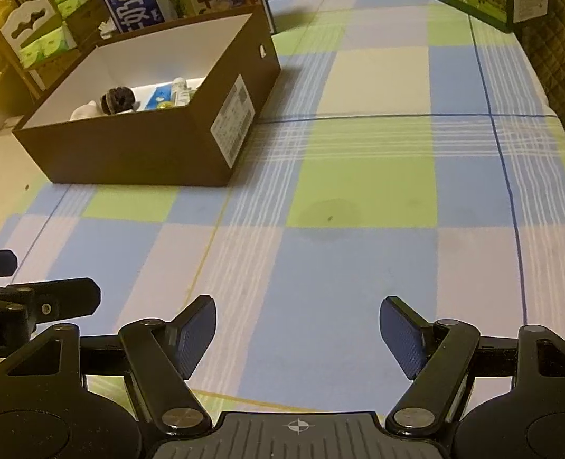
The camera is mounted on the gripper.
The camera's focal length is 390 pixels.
Operator: From the camera, how far is the dark scrunchie at 117,100 in centimetres?
Robot: 59.2 centimeters
Operator: Let me know the depth of pixel 364,15. Report lengths in centimetres.
Robot: 63.9 centimeters
Operator: Checking: how far is the brown cardboard box at 130,153 from my camera right now in centimetres?
Robot: 44.2 centimeters
Operator: From the camera, how far is pixel 380,369 in centimetres?
Robot: 27.9 centimeters
Operator: Is pixel 533,89 or pixel 279,79 the nearer one?
Robot: Pixel 533,89
Operator: Report the depth value at pixel 453,54. Report lengths in centimetres.
Robot: 50.3 centimeters
Operator: Compare the depth of pixel 407,263 and pixel 377,175. Which is farther?
Robot: Pixel 377,175
Operator: Estimate the real-world distance between the dark scrunchie at 117,100 and pixel 364,15. Report lengths in centimetres.
Robot: 46.5 centimeters
